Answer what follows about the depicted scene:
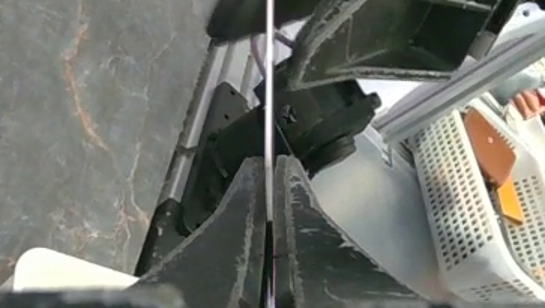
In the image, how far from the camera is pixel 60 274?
328mm

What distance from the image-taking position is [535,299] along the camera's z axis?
0.753m

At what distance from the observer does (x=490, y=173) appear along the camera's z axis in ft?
2.978

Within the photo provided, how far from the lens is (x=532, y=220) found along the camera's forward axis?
3.184 feet

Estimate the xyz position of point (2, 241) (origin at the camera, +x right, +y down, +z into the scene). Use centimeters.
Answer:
(-15.6, 5.0, 38.2)

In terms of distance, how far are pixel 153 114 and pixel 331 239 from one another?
467 mm

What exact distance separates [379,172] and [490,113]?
0.276 m

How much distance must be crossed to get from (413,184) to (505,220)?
157 mm

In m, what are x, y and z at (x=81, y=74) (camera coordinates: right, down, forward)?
(-0.148, -0.062, 0.502)

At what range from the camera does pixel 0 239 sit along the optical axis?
0.381 m

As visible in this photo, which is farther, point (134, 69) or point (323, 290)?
point (134, 69)

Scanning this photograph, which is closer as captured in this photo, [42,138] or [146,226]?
[42,138]

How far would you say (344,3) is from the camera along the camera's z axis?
0.465 ft

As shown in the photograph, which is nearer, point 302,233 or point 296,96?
point 302,233

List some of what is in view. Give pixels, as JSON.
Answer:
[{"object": "card", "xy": [269, 57]}]

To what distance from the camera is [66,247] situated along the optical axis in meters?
0.416

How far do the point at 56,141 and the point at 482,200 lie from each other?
1.747 ft

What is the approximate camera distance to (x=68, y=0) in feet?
1.746
